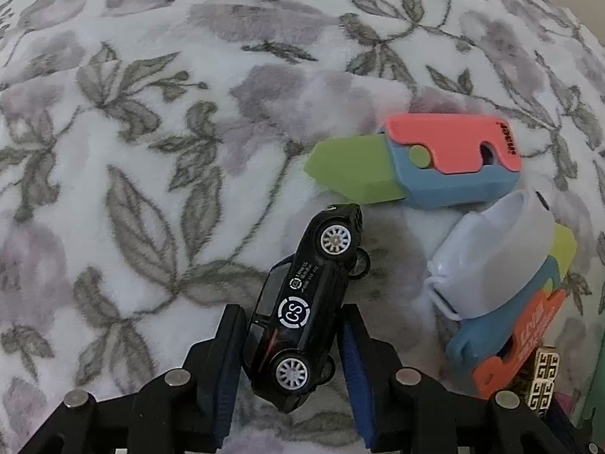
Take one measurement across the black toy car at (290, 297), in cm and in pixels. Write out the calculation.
Actual span ~ 2.6 cm
Opposite edges: (262, 288), (336, 313)
Apparent span = sqrt((336 - 262)**2 + (313 - 288)**2) = 78 px
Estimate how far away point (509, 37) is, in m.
0.182
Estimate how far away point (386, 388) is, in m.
0.075
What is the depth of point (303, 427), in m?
0.120
